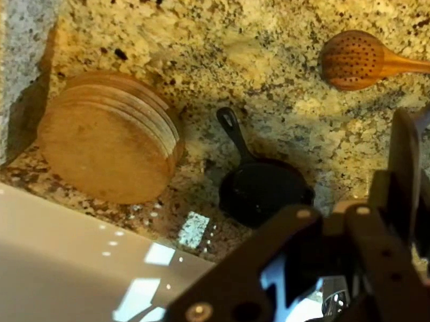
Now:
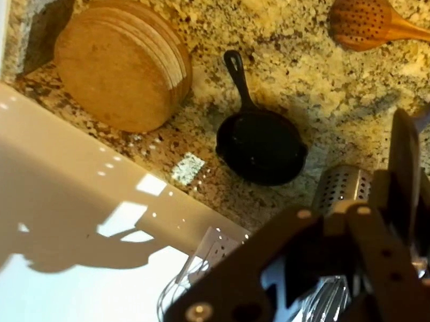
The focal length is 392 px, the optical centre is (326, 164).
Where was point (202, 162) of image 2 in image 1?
[207, 219]
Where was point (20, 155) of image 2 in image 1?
[18, 253]
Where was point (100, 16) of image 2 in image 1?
[82, 96]
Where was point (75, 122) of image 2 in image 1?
[70, 204]
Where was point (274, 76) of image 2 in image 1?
[269, 125]
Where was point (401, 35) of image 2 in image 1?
[395, 70]
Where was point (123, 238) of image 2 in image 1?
[141, 320]
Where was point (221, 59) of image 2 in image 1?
[213, 116]
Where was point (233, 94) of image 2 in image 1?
[230, 148]
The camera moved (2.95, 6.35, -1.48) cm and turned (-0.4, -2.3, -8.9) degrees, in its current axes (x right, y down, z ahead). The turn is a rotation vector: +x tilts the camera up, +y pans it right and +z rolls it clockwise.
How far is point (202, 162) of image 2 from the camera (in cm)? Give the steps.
Same point in image 1: (207, 219)
Lens distortion: small
Corrected for the turn = (207, 219) rotated by (0.4, 2.3, 8.9) degrees = (217, 198)
Shift in y = 198 - 162 = 36 px
Pixels from centre = 198 - 164 = 34 px
Depth = (focal length * move down - pixels from centre * move ahead) / shift = (392 * 6.35 - 34 * (-1.48)) / 36 = (2489.2 - (-50.32)) / 36 = 2539.52 / 36 = 70.5 cm
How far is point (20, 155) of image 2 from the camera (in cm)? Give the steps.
Same point in image 1: (18, 253)
Lens distortion: small
Corrected for the turn = (18, 253) rotated by (0.4, 2.3, 8.9) degrees = (34, 202)
Shift in y = 202 - 155 = 47 px
Pixels from centre = 202 - 164 = 38 px
Depth = (focal length * move down - pixels from centre * move ahead) / shift = (392 * 6.35 - 38 * (-1.48)) / 47 = (2489.2 - (-56.24)) / 47 = 2545.44 / 47 = 54.2 cm
